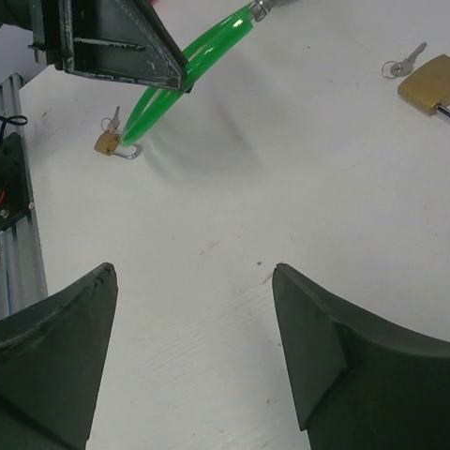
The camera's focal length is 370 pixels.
What's the approach distance from the fingertips to the metal key @ x=400, y=69?
[a] 44.2 centimetres [b] 25.8 centimetres
Answer:
[b]
For the next grasp on the metal key @ x=400, y=69, shift left or shift right?
[a] left [b] right
Answer:
[b]
How far left or right of the fingertips is the padlock @ x=442, y=80?
[a] left by 20.8 centimetres [b] right by 20.8 centimetres
Answer:
[b]
